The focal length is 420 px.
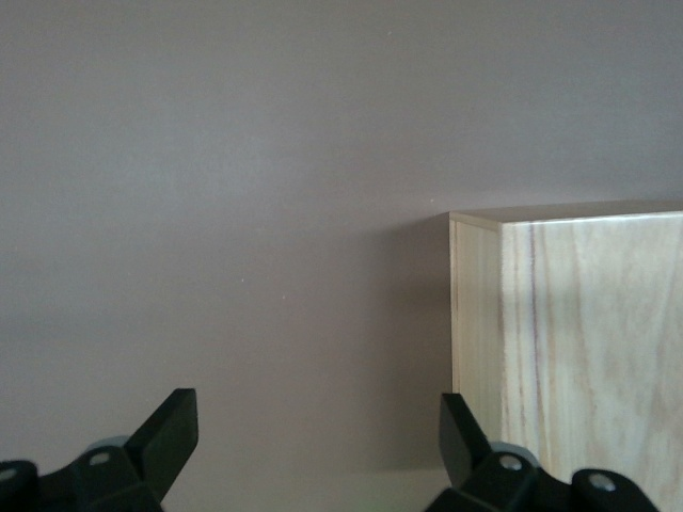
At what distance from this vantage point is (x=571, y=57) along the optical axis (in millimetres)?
566

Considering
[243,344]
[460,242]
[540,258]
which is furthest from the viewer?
[243,344]

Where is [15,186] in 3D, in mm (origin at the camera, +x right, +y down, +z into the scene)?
(-487, -110, 606)

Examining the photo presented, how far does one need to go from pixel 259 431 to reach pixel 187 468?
0.458 ft

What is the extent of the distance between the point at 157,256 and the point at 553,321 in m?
0.535

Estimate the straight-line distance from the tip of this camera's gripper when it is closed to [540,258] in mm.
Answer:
310

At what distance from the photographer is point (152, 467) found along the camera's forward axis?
0.116 m

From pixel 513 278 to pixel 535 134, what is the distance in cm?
29.0

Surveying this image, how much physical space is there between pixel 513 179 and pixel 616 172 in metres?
0.147

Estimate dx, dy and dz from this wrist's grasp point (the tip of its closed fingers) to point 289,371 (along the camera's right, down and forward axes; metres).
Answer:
(-0.075, 0.111, 0.478)

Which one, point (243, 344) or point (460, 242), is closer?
point (460, 242)

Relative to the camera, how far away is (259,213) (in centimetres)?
60.6

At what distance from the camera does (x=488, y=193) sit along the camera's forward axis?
1.956 ft

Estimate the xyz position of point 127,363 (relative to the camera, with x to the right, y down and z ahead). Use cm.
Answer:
(-34.1, 16.1, 64.5)

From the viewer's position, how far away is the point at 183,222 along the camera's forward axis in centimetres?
61.0

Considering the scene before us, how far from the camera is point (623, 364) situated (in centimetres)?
41.1

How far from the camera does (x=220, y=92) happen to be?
58.1 centimetres

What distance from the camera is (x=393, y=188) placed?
23.52 inches

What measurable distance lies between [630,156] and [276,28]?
530 millimetres

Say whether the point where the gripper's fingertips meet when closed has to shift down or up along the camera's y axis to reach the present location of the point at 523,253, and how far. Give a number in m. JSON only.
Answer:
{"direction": "up", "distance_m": 0.069}

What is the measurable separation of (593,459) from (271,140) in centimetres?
55.1

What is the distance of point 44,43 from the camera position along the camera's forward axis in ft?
1.886

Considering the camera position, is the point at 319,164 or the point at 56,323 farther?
the point at 56,323

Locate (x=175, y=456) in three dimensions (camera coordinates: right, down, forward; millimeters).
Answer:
(-54, 63, 132)

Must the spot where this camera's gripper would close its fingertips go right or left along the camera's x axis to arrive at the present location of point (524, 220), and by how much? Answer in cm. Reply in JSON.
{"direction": "right", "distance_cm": 18.6}

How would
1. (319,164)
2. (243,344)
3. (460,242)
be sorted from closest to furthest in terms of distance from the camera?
1. (460,242)
2. (319,164)
3. (243,344)
